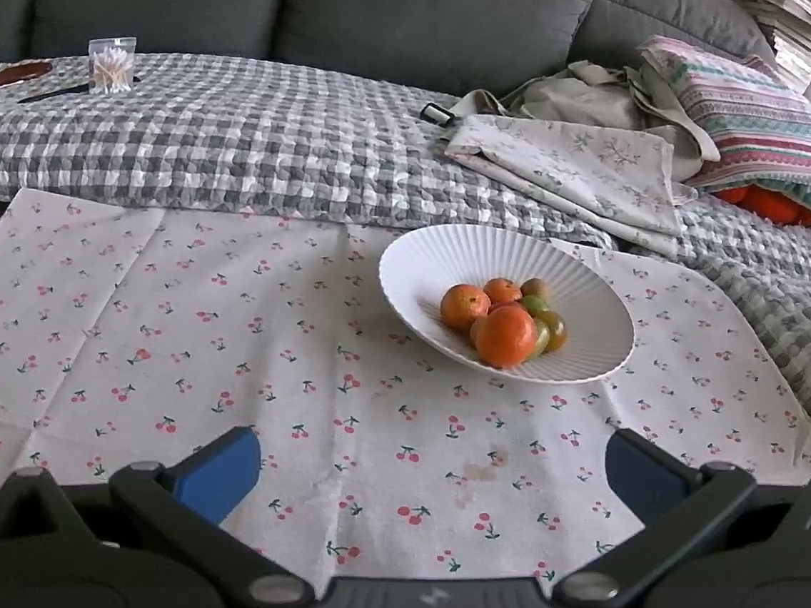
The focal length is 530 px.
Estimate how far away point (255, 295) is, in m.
0.417
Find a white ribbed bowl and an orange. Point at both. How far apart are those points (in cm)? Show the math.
White ribbed bowl: pixel (422, 264), depth ≈ 45.3 cm
Orange: pixel (505, 338), depth ≈ 34.7 cm
Difference across the image ≈ 8.0 cm
Depth difference = 45.3 - 34.7 = 10.6 cm
Straight-line distance = √(difference across the image² + depth difference²) = √(8.0² + 10.6²) = 13.3 cm
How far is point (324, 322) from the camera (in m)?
0.402
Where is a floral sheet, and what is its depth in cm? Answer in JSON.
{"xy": [96, 338], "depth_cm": 33.4}
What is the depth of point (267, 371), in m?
0.348
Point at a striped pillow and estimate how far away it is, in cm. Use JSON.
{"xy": [774, 142], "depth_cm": 67.0}
